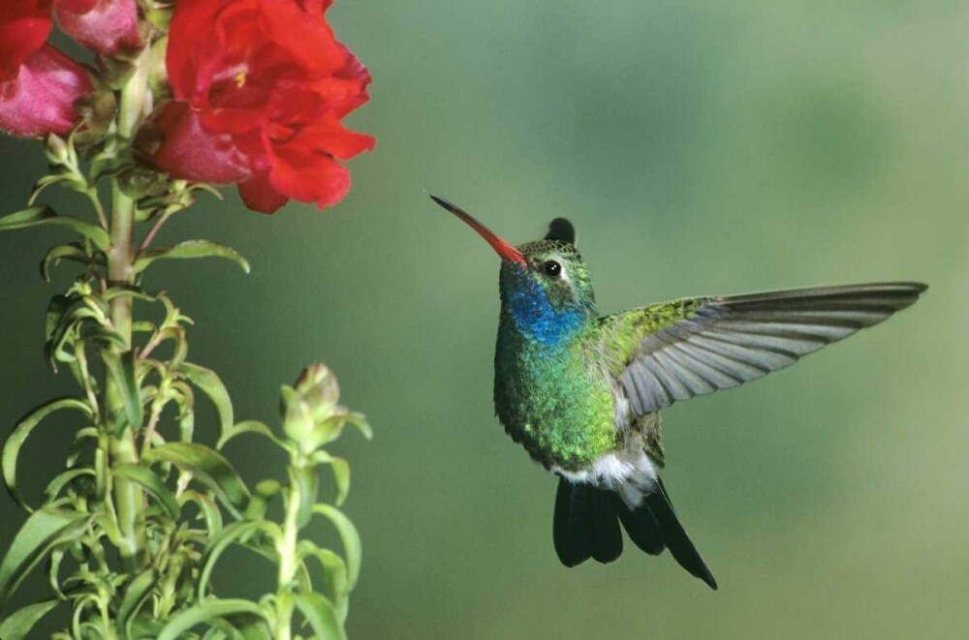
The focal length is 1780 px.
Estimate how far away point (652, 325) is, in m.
0.27
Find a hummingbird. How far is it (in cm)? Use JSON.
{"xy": [637, 378], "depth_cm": 27.3}
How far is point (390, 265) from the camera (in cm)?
32.6
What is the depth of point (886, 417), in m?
0.32
